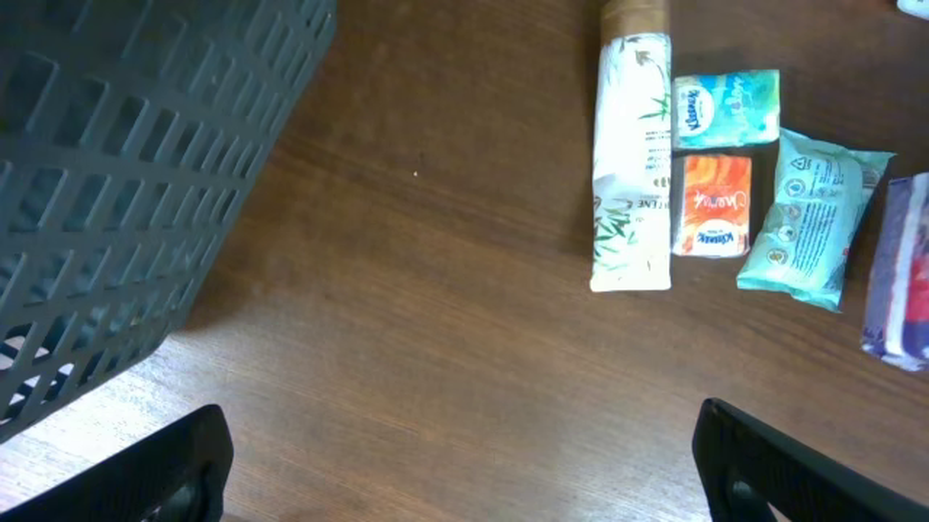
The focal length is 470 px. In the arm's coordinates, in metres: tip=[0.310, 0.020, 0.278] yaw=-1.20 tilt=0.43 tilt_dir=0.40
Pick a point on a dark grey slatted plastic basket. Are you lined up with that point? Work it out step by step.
Dark grey slatted plastic basket: pixel (153, 86)
Where the gripper would land: (471, 293)
Offset right in the picture ≈ -0.135 m
Offset up in the picture ≈ 0.104 m
Picture right, in the arm's axes = (cos(yaw), sin(yaw)) = (cos(-1.20), sin(-1.20)) = (0.362, -0.932)
Picture up, in the arm's axes = (-sin(yaw), cos(yaw)) = (0.932, 0.362)
Move = offset right × picture right + offset up × picture up = -0.135 × (0.362, -0.932) + 0.104 × (0.932, 0.362) = (0.048, 0.163) m
New position = tip + move = (0.310, 0.020) + (0.048, 0.163) = (0.358, 0.183) m
Length of the move = √(0.048² + 0.163²) = 0.170 m
Lined up (within 0.02 m)? 0.170 ≥ 0.02, so no
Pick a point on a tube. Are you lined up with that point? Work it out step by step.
Tube: pixel (633, 93)
Where the gripper would land: (471, 293)
Offset right in the picture ≈ 0.113 m
Offset up in the picture ≈ 0.146 m
Picture right, in the arm's axes = (cos(yaw), sin(yaw)) = (cos(-1.20), sin(-1.20)) = (0.362, -0.932)
Picture up, in the arm's axes = (-sin(yaw), cos(yaw)) = (0.932, 0.362)
Move = offset right × picture right + offset up × picture up = 0.113 × (0.362, -0.932) + 0.146 × (0.932, 0.362) = (0.177, -0.052) m
New position = tip + move = (0.310, 0.020) + (0.177, -0.052) = (0.487, -0.032) m
Length of the move = √(0.177² + (-0.052)²) = 0.184 m
Lined up (within 0.02 m)? 0.184 ≥ 0.02, so no
